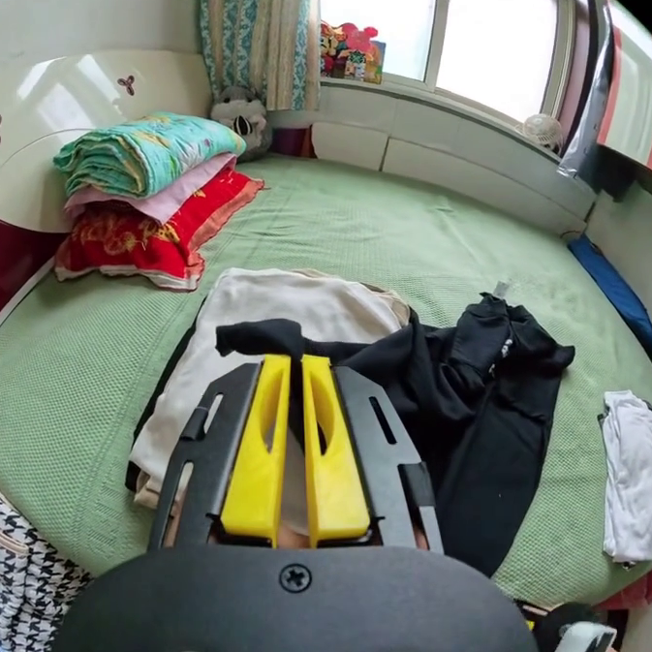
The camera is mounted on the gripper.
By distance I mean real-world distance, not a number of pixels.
dist the spot at pixel 271,245 to the spot at pixel 136,216? Spell it out.
thirty-three centimetres

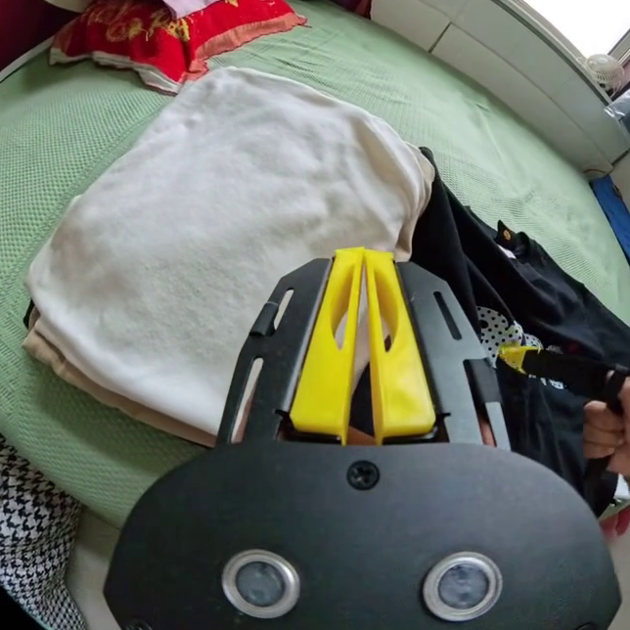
dist the spot at pixel 324,220 to the spot at pixel 240,185? Spell it out.
seven centimetres

